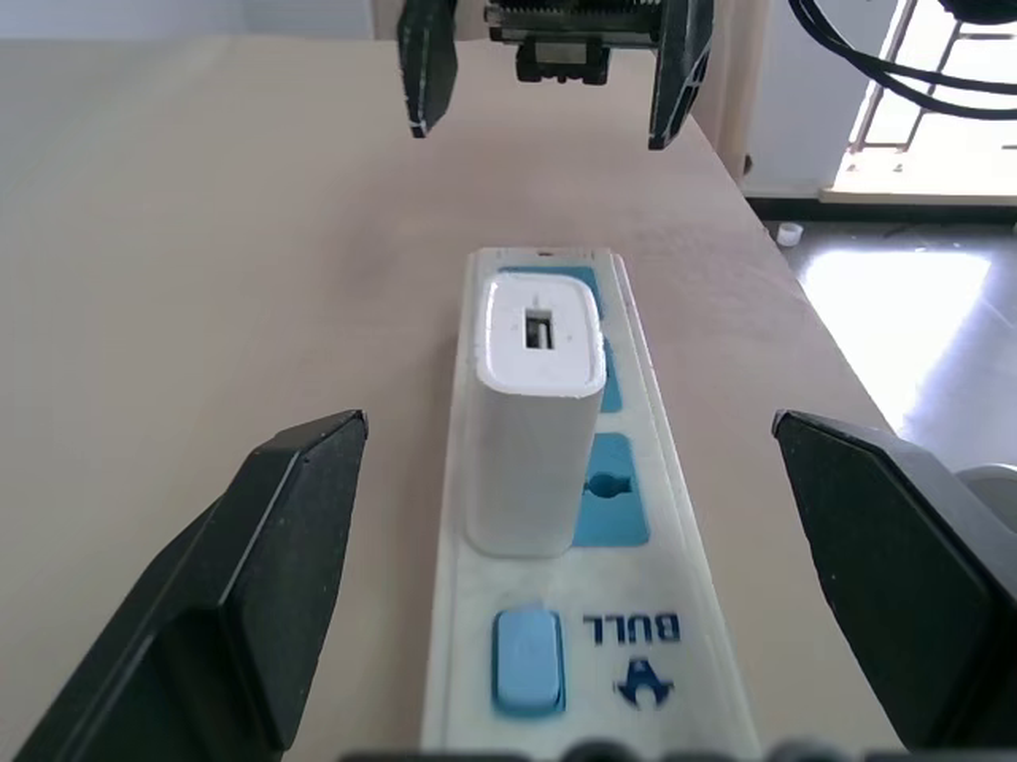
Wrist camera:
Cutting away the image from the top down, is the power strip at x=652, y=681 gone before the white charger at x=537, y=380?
no
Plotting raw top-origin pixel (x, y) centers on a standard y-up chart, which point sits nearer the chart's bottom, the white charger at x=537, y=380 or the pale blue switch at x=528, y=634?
the white charger
